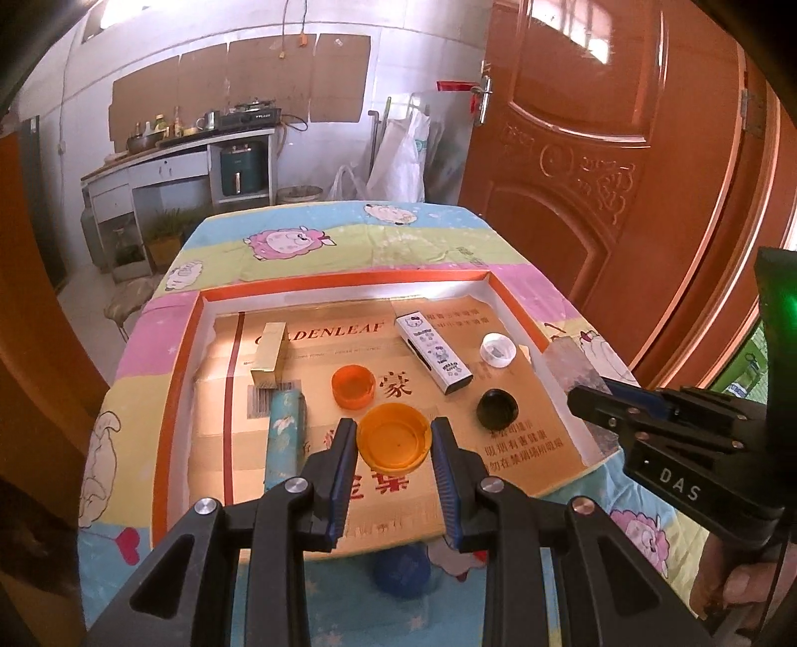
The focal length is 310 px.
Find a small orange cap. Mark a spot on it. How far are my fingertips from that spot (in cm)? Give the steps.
Where the fingertips would meet: pixel (395, 427), depth ≈ 13.1 cm
Small orange cap: pixel (352, 385), depth ≈ 21.0 cm
Forward = object depth - fingertip depth = 21.0 - 13.1 = 7.9 cm
Right of the fingertips ≈ -3.0 cm
Down from the fingertips ≈ -0.8 cm
Distance = √(forward² + right² + down²) = √(7.9² + (-3.0)² + (-0.8)²) = 8.5 cm
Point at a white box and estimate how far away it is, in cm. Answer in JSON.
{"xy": [432, 352], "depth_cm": 23.5}
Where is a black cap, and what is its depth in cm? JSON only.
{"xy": [496, 410], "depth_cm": 20.8}
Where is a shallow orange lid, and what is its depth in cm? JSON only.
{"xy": [393, 444], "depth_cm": 12.0}
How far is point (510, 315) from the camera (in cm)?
28.6
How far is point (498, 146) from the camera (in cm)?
74.9
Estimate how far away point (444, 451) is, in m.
0.097
